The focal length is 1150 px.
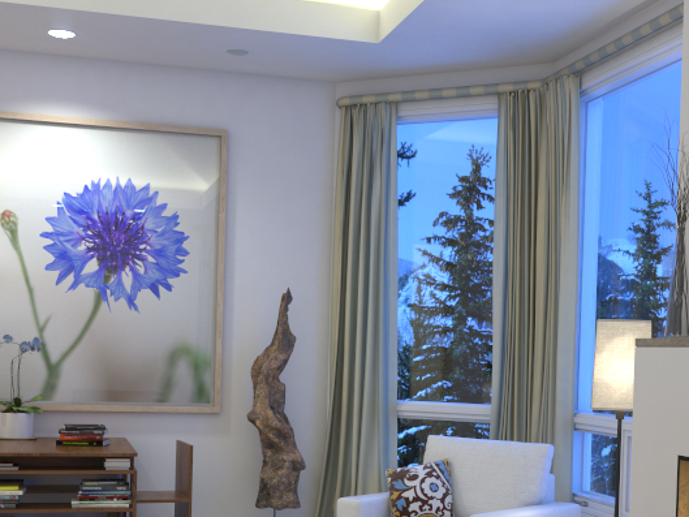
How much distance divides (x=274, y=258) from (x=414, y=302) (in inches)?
30.6

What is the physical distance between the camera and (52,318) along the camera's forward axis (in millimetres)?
5830

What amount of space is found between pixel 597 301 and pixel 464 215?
38.6 inches

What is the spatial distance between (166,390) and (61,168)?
1.22 meters

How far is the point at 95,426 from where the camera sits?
5.31m

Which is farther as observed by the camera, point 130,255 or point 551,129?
point 130,255

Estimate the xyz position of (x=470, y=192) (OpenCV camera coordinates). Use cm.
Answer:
(65, -34, 592)

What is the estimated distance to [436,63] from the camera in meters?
5.79

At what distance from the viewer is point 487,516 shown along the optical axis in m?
4.29

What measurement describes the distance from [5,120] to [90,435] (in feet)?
5.44

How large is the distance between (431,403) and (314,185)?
51.9 inches

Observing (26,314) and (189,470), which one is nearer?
(189,470)

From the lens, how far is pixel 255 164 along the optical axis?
6.15 meters

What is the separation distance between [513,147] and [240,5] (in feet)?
4.79

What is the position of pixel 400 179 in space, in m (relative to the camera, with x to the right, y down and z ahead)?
(0.30, -0.41, 6.13)

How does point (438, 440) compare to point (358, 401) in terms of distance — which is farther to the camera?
point (358, 401)

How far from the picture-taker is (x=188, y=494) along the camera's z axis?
5.34 metres

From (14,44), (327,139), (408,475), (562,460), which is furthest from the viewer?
(327,139)

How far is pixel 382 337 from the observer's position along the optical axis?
5924 millimetres

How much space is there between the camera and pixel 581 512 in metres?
5.03

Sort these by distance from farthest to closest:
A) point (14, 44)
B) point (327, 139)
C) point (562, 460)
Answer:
1. point (327, 139)
2. point (14, 44)
3. point (562, 460)

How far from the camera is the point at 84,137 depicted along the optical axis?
19.5ft

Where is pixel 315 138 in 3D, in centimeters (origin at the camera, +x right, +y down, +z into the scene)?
(-15, -63, 623)
